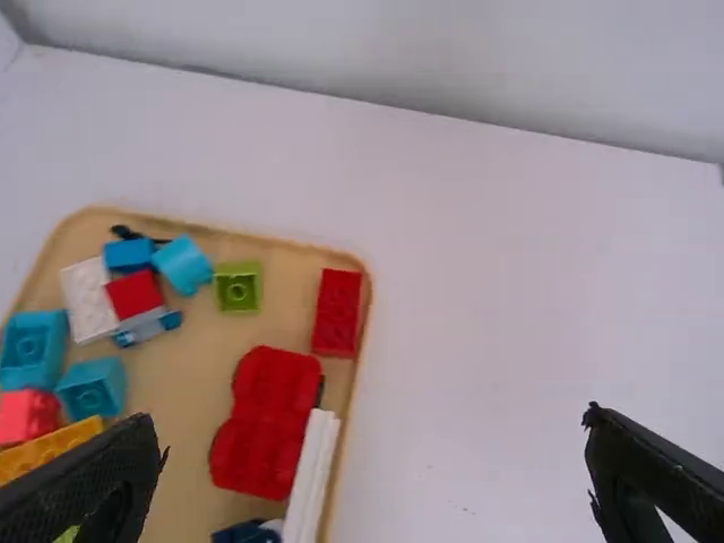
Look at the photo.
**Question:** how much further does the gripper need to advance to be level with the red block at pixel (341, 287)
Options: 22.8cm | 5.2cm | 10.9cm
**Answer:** 22.8cm

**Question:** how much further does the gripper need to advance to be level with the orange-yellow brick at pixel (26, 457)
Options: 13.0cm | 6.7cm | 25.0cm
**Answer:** 13.0cm

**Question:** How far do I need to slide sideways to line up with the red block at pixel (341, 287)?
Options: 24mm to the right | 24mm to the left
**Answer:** 24mm to the left

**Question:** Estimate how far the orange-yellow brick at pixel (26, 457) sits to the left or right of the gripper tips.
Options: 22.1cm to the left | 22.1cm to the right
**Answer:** 22.1cm to the left

